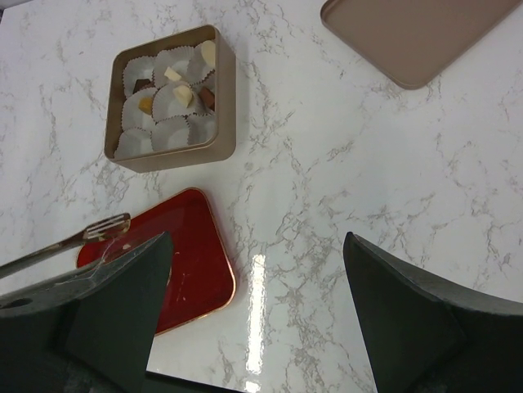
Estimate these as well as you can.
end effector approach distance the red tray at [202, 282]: 108 millimetres.
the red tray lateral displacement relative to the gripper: Left: 74 millimetres.
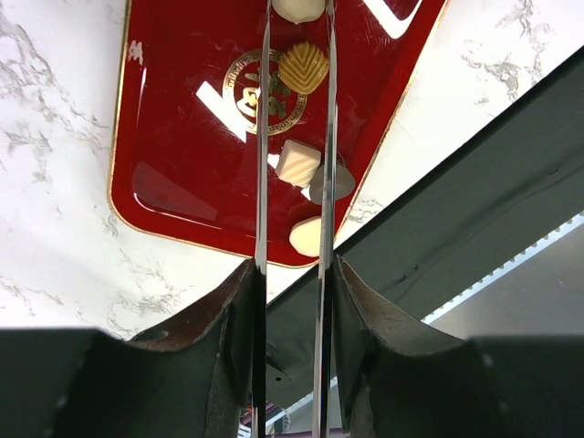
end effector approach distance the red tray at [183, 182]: 110 millimetres.
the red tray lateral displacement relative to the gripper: Left: 82 millimetres.
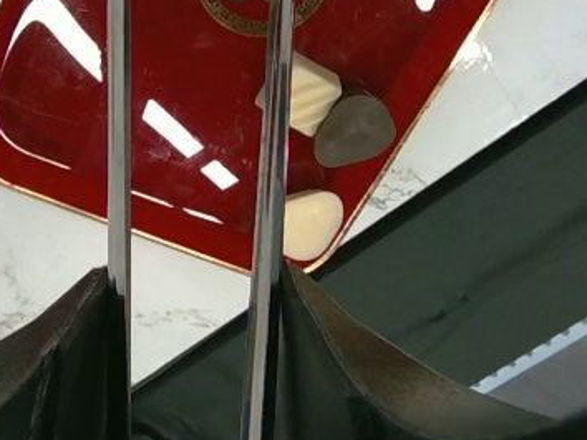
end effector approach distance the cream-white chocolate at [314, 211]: 92 millimetres.
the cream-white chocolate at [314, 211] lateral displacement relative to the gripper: Right: 51 millimetres.
